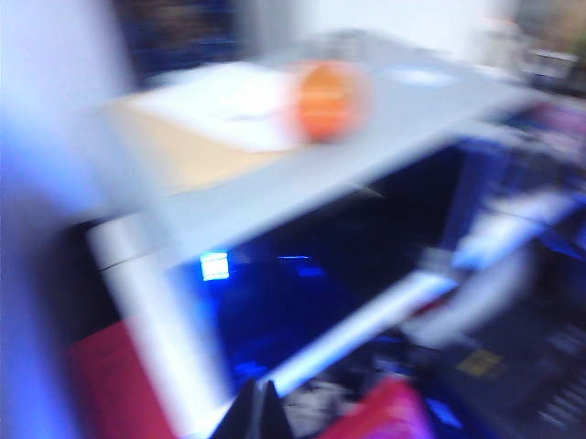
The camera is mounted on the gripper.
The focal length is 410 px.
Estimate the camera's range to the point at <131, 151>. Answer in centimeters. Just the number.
43
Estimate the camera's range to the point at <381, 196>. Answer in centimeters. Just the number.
64
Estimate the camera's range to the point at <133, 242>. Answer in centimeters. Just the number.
74
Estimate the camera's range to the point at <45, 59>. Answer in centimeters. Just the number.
74
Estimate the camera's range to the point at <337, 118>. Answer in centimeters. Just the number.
40
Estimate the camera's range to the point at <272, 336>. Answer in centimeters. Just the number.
54
